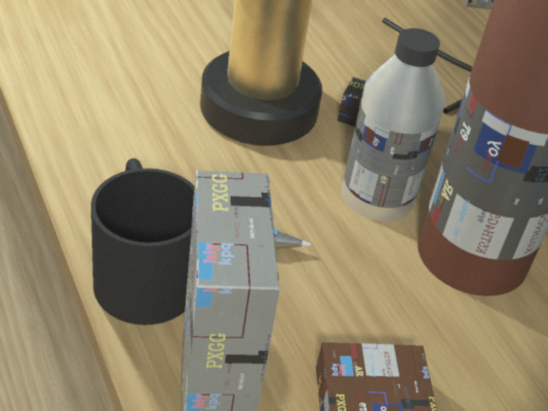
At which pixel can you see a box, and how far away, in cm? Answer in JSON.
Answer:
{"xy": [229, 292], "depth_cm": 43.1}

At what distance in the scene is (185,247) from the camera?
1.915 ft

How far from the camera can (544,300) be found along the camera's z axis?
681mm

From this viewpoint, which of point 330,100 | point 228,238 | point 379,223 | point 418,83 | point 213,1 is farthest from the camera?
point 213,1

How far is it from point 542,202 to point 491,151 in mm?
56

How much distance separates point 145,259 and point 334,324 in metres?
0.149

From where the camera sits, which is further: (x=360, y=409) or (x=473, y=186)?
(x=473, y=186)

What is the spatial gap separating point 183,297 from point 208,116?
212 mm

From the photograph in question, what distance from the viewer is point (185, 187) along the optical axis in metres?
0.618

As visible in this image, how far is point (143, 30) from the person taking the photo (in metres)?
0.883

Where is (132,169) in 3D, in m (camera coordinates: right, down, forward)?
(-0.099, -0.025, 0.632)

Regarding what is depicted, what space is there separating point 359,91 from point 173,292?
28.6cm

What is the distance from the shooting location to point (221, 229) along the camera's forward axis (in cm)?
45.6

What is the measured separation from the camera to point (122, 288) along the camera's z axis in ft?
1.961

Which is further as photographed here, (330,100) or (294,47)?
(330,100)

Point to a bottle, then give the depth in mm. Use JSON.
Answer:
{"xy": [395, 130], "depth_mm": 662}

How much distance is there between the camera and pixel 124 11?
90.4 cm

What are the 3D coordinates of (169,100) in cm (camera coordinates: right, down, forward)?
(-9.3, -9.3, 80.7)

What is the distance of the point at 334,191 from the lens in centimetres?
74.4
